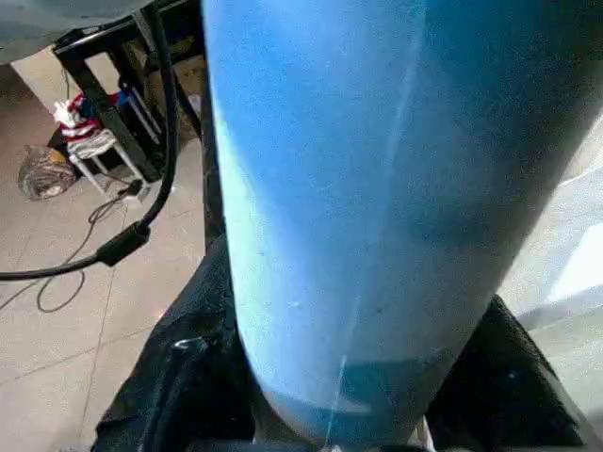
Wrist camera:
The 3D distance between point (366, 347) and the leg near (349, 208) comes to 2.6cm.
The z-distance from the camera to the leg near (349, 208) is 4.5cm.
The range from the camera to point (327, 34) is 3.5cm.
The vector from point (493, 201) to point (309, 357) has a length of 3.7cm.
